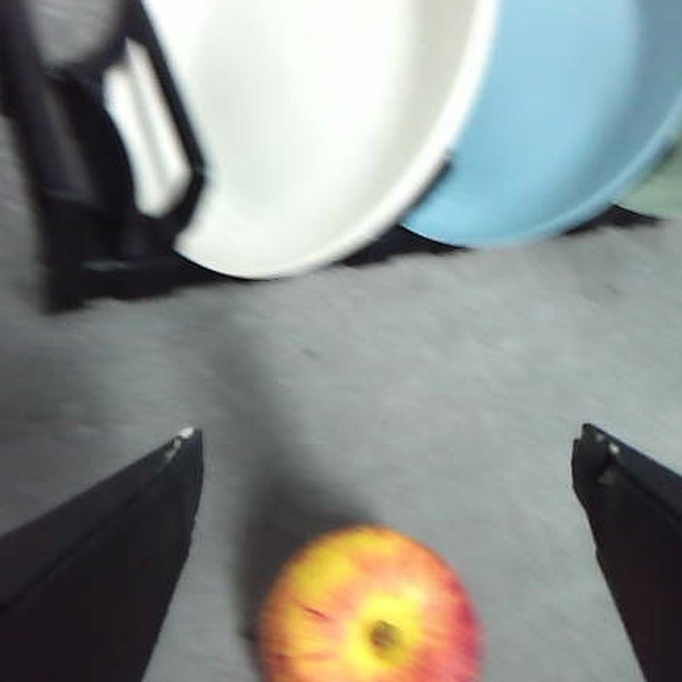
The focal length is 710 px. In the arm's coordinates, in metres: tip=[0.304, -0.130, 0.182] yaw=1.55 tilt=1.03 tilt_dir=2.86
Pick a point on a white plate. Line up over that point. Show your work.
White plate: pixel (333, 88)
Spot straight below the gripper: (206, 634)
Error right in the image ≈ 0.006 m
Error up in the image ≈ 0.200 m
Image right, in the arm's axes = (cos(yaw), sin(yaw)) = (cos(1.55), sin(1.55)) = (0.021, 1.000)
Image up, in the arm's axes = (-sin(yaw), cos(yaw)) = (-1.000, 0.021)
Move = error right · image right + error up · image up = 0.006 · (0.021, 1.000) + 0.200 · (-1.000, 0.021) = (-0.200, 0.010) m
Target = tip + move = (0.304, -0.130) + (-0.200, 0.010) = (0.104, -0.120) m
Length of the move = √((-0.200)² + 0.010²) = 0.200 m
Lined up to begin with (within 0.02 m)? 0.200 ≥ 0.02, so no
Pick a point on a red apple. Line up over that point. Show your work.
Red apple: pixel (371, 612)
Spot straight below the gripper: (206, 634)
Error right in the image ≈ 0.040 m
Error up in the image ≈ -0.003 m
Image right, in the arm's axes = (cos(yaw), sin(yaw)) = (cos(1.55), sin(1.55)) = (0.021, 1.000)
Image up, in the arm's axes = (-sin(yaw), cos(yaw)) = (-1.000, 0.021)
Move = error right · image right + error up · image up = 0.040 · (0.021, 1.000) + (-0.003) · (-1.000, 0.021) = (0.004, 0.040) m
Target = tip + move = (0.304, -0.130) + (0.004, 0.040) = (0.308, -0.090) m
Length of the move = √(0.004² + 0.040²) = 0.040 m
Lined up to begin with (within 0.02 m)? 0.040 ≥ 0.02, so no
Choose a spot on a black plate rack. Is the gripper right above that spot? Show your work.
Black plate rack: pixel (68, 166)
Spot straight below the gripper: (206, 634)
Error right in the image ≈ -0.084 m
Error up in the image ≈ 0.131 m
Image right, in the arm's axes = (cos(yaw), sin(yaw)) = (cos(1.55), sin(1.55)) = (0.021, 1.000)
Image up, in the arm's axes = (-sin(yaw), cos(yaw)) = (-1.000, 0.021)
Move = error right · image right + error up · image up = -0.084 · (0.021, 1.000) + 0.131 · (-1.000, 0.021) = (-0.133, -0.081) m
Target = tip + move = (0.304, -0.130) + (-0.133, -0.081) = (0.171, -0.211) m
Length of the move = √((-0.133)² + (-0.081)²) = 0.156 m
Lined up (within 0.02 m)? 0.156 ≥ 0.02, so no
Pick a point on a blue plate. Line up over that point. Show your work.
Blue plate: pixel (582, 105)
Spot straight below the gripper: (206, 634)
Error right in the image ≈ 0.126 m
Error up in the image ≈ 0.226 m
Image right, in the arm's axes = (cos(yaw), sin(yaw)) = (cos(1.55), sin(1.55)) = (0.021, 1.000)
Image up, in the arm's axes = (-sin(yaw), cos(yaw)) = (-1.000, 0.021)
Move = error right · image right + error up · image up = 0.126 · (0.021, 1.000) + 0.226 · (-1.000, 0.021) = (-0.223, 0.131) m
Target = tip + move = (0.304, -0.130) + (-0.223, 0.131) = (0.081, 0.001) m
Length of the move = √((-0.223)² + 0.131²) = 0.259 m
Lined up to begin with (within 0.02 m)? 0.259 ≥ 0.02, so no
